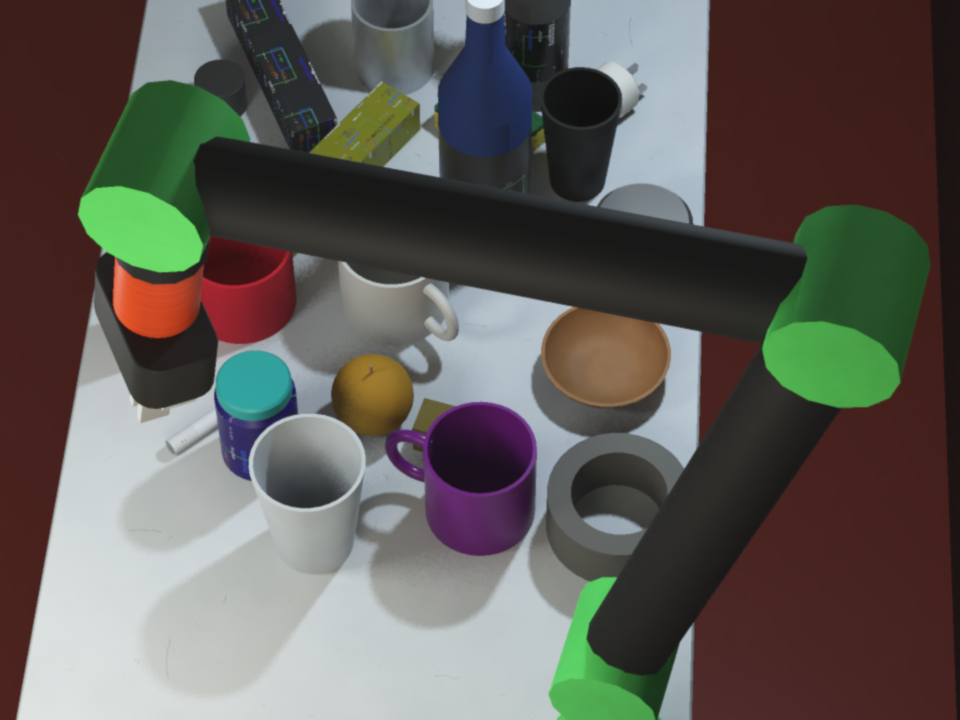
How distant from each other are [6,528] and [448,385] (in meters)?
0.859

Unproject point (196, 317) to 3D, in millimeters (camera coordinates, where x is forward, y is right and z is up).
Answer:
(1746, -178, 27)

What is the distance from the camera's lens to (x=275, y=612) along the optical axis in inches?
85.26

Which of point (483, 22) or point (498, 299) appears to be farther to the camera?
point (498, 299)

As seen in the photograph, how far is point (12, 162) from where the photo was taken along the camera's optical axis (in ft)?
10.736

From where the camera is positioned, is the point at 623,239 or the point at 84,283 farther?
the point at 84,283

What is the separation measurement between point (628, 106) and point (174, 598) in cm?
60.9

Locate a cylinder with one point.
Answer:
(224, 83)

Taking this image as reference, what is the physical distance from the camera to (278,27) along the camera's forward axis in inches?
97.08

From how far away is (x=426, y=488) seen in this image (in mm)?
2171

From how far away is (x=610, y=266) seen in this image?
1.543 m

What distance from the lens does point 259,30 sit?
2.464m

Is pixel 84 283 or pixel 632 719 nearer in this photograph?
pixel 632 719

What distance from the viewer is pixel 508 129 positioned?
2.214m

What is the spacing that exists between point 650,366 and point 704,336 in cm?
84.5

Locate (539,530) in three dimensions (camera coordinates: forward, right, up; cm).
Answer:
(220.8, 4.7, -13.5)

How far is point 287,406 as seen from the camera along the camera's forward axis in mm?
2174

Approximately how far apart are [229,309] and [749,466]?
2.410 ft

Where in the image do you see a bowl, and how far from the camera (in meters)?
(605, 357), 2.300 meters
